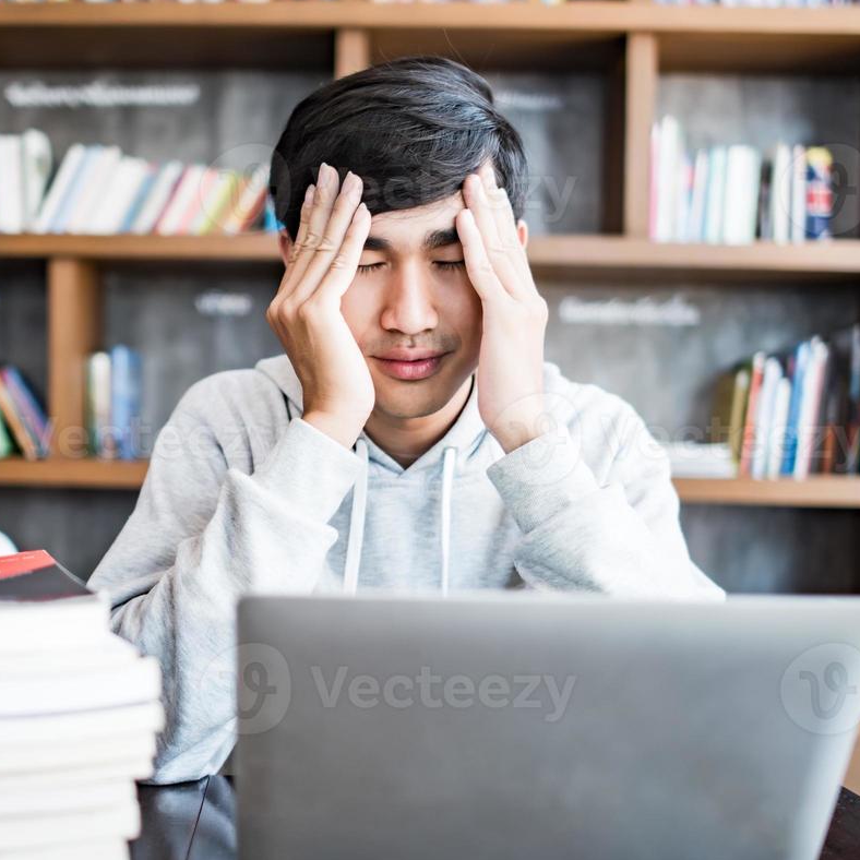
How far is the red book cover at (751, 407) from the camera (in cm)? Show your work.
Edges: (756, 354), (746, 476)
True size ≈ 28.2 cm
Size in the image = √((756 − 746)² + (476 − 354)²) = 122 px
Focal length ≈ 1130 px
Depth = focal length × true size ÷ size in the image = 1130 × 28.2 ÷ 122 = 261.2 cm
